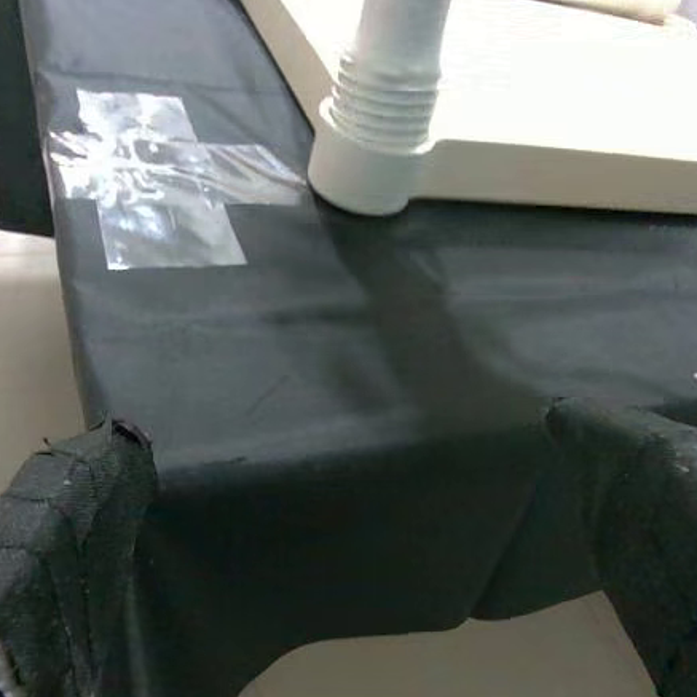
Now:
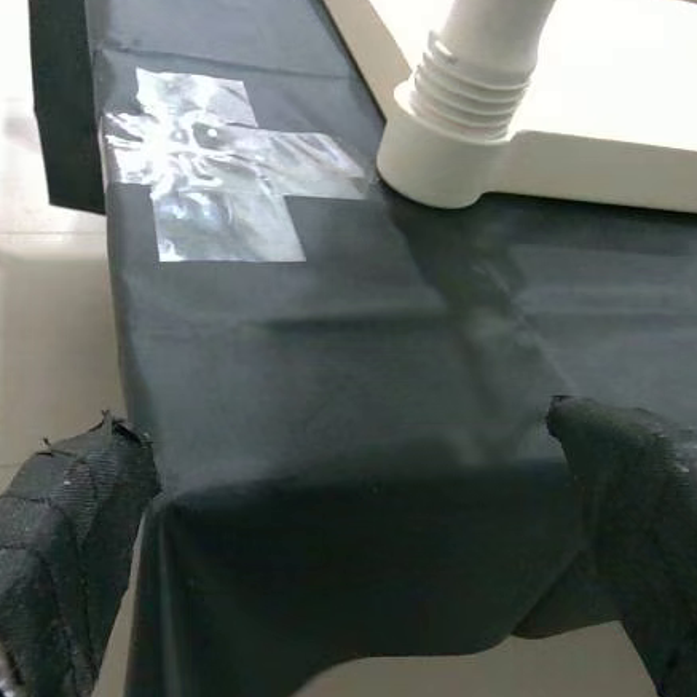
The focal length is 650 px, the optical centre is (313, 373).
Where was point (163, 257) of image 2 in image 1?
moved
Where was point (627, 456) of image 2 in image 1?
on the gripper
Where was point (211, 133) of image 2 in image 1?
moved
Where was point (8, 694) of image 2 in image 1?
on the gripper
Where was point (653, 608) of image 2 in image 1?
on the gripper
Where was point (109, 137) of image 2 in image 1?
moved
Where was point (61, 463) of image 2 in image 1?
on the gripper
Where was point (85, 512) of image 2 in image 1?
on the gripper
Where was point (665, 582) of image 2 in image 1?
on the gripper
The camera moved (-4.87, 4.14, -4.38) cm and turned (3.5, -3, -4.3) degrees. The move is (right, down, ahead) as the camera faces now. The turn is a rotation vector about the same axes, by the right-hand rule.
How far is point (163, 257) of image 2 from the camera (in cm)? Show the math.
In image 1: it moved, so can't triangulate
Depth ≈ 21.5 cm
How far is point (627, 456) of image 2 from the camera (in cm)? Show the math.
In image 1: it moves with the camera, so can't triangulate
Depth ≈ 8.4 cm
